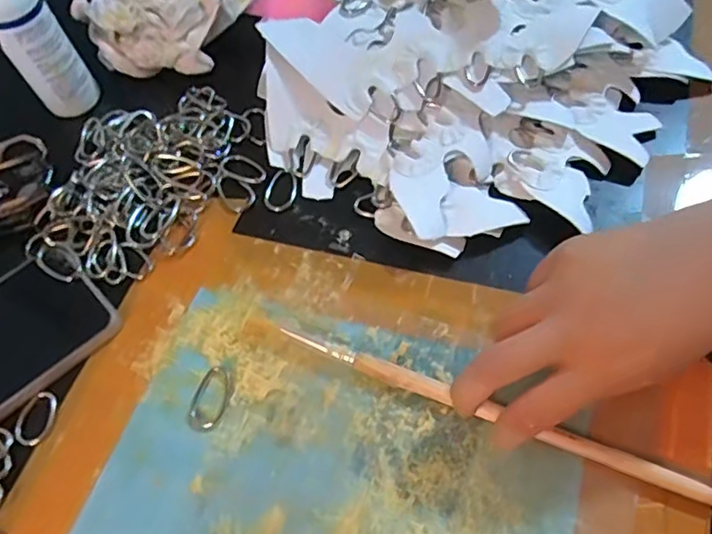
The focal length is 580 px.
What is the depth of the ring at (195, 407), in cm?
32.3
